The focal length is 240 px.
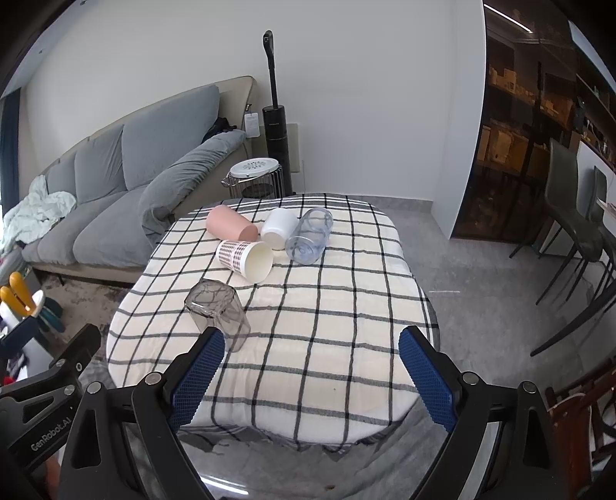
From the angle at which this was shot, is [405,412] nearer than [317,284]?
Yes

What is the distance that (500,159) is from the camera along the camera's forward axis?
0.95 m

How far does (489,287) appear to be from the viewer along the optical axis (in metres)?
0.98

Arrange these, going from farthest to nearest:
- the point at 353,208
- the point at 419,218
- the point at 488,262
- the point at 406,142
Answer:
the point at 419,218 → the point at 406,142 → the point at 488,262 → the point at 353,208

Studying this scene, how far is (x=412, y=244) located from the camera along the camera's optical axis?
125.0 cm

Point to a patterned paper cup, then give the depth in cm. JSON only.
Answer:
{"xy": [245, 260], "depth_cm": 36.9}

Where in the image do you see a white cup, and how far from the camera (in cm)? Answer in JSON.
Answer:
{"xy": [279, 228], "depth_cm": 44.1}

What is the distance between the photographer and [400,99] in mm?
1042

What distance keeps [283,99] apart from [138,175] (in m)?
0.98

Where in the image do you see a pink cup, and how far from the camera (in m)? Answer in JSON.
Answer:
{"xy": [230, 227], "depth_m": 0.452}

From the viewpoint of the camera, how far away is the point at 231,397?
0.26 m

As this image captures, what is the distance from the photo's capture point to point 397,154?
128.8cm

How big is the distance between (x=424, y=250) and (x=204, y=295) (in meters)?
1.21

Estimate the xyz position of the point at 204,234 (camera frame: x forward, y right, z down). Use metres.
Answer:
(0.532, -0.260, -0.073)

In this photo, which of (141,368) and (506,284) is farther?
(506,284)

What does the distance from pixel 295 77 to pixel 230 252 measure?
3.914ft

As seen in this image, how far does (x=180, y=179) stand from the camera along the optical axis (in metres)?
0.59

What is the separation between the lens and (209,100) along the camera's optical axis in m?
0.92

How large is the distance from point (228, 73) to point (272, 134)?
0.55 meters

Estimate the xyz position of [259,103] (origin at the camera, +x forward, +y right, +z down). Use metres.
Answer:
(1.091, -0.293, -0.908)

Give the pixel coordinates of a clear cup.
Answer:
(309, 235)
